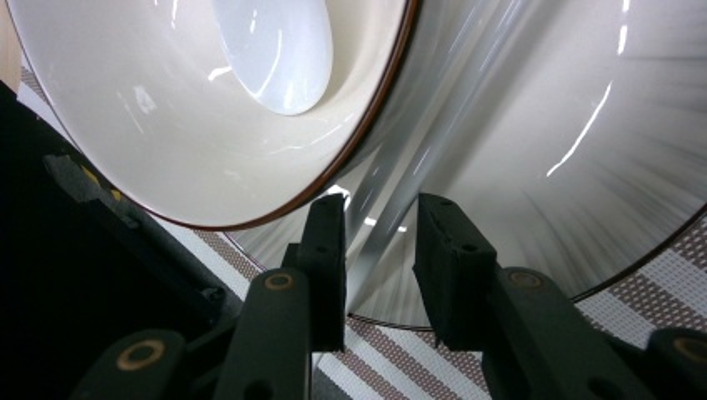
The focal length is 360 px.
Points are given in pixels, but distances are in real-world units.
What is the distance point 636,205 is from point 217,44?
0.137 m

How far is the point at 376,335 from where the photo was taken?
0.575ft

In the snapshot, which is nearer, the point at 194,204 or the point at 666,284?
the point at 194,204

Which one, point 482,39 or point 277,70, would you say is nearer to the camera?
point 482,39

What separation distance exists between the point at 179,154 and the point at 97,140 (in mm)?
22

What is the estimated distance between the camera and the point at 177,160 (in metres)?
0.108

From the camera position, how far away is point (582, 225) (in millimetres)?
107

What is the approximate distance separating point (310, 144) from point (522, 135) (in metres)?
0.069

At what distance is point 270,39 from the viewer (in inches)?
4.51

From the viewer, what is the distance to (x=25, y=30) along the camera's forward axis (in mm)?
103

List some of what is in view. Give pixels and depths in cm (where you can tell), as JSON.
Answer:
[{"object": "plate", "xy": [541, 150], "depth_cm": 11.3}, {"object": "thin shiny handle", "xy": [379, 250]}, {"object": "white bowl", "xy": [207, 125], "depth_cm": 11.9}]

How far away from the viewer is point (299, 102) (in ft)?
0.403

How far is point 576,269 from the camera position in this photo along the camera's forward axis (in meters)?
0.106

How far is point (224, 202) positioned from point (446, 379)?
13.3 centimetres

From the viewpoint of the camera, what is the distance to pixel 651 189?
0.303 feet

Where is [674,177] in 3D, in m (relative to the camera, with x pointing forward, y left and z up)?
(0.088, -0.078, 0.006)

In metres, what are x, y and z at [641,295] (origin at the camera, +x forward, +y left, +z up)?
(0.122, -0.097, -0.032)

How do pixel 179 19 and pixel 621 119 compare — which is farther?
pixel 179 19
